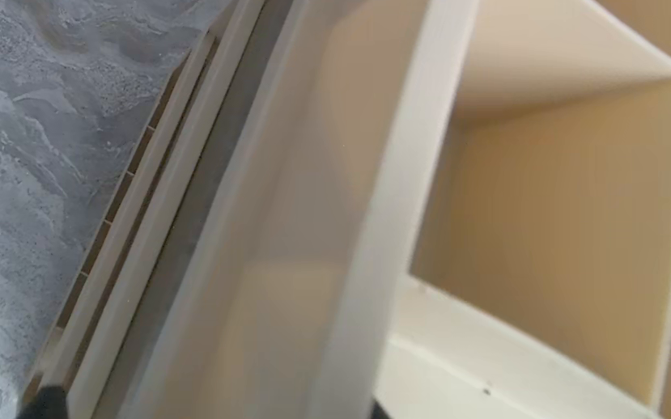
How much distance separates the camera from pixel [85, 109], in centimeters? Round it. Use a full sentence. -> The camera is separated from pixel [85, 109] by 30 cm.
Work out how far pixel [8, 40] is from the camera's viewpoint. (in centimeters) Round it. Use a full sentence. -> The estimated depth of pixel [8, 40] from the camera is 27 cm.
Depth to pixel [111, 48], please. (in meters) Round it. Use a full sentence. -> The z-distance from the camera to pixel [111, 48] is 0.31 m.
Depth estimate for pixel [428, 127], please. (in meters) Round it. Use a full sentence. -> Pixel [428, 127] has a depth from the camera of 0.08 m.
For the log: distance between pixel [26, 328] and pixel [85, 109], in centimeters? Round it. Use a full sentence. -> The vector from pixel [26, 328] to pixel [85, 109] has a length of 12 cm.
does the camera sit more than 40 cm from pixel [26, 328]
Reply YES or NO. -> NO
